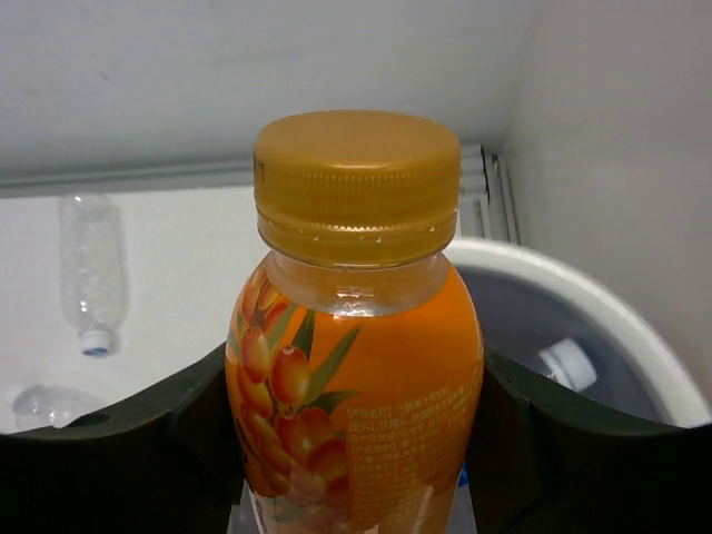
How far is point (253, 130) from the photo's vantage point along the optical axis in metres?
0.59

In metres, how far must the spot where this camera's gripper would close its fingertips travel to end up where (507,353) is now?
0.19

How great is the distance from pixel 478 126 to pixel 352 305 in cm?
55.7

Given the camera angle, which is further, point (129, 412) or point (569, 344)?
point (569, 344)

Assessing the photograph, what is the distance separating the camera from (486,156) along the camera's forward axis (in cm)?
60.7

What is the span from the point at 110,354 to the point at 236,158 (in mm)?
310

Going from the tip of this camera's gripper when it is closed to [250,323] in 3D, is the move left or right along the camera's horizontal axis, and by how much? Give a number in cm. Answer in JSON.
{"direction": "left", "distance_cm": 2.1}

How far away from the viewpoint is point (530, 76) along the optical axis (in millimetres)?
483

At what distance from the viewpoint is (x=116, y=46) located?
478 millimetres

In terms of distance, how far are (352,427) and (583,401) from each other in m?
0.05

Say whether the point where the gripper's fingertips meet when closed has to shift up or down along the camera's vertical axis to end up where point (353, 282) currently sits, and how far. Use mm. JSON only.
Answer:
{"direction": "up", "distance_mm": 20}

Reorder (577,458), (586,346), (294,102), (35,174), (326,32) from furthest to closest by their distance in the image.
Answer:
(35,174), (294,102), (326,32), (586,346), (577,458)

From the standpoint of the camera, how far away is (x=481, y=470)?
0.361 feet

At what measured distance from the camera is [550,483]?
0.07 m

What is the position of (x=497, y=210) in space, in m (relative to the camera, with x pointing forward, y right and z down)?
(0.569, 0.174, -0.080)

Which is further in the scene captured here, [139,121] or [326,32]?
[139,121]

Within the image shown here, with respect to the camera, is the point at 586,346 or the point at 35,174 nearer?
the point at 586,346

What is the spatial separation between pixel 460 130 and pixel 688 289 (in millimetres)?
395

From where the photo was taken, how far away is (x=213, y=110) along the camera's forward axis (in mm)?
562

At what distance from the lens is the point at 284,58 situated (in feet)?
1.61

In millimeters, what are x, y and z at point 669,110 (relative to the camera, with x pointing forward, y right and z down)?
(256, 181, -96)

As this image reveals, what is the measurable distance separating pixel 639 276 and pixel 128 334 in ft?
1.78

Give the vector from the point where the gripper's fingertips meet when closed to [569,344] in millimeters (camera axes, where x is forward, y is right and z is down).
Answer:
(108, 124, 21)

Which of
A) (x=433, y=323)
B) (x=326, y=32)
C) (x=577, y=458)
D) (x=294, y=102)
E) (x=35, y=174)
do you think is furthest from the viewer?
(x=35, y=174)

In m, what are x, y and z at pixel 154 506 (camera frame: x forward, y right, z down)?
(0.069, -0.034, 0.037)

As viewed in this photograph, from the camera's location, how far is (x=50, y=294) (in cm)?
56.6

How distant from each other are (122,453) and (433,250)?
61 millimetres
